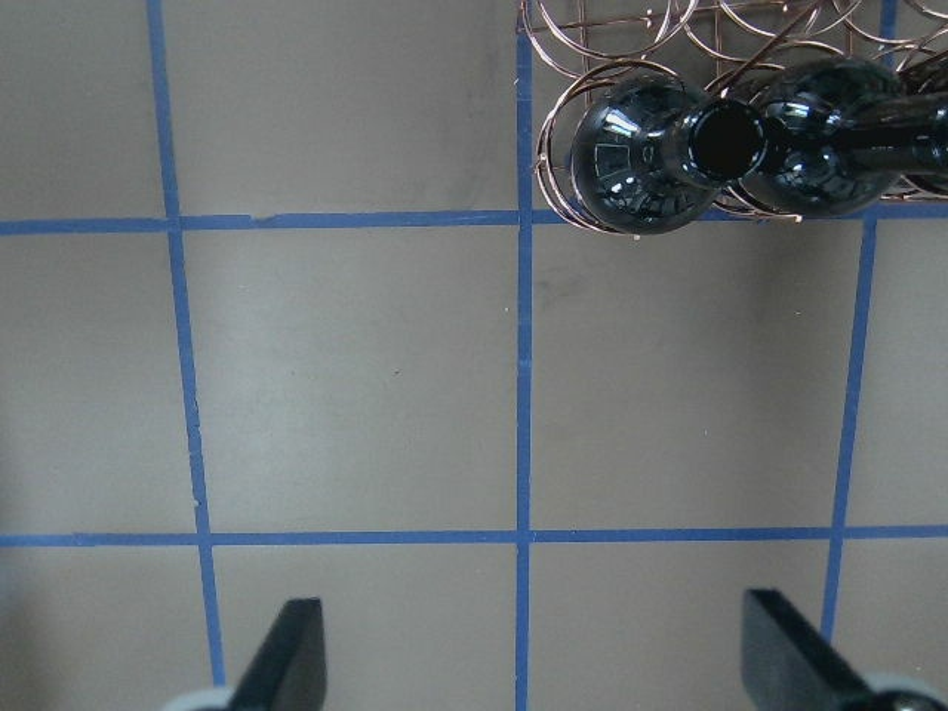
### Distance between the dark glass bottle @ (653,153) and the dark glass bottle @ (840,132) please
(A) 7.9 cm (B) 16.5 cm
(A) 7.9 cm

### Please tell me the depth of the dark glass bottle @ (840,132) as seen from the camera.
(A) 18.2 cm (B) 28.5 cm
(B) 28.5 cm

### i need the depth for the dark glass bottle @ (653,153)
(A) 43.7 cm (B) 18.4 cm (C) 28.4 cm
(C) 28.4 cm

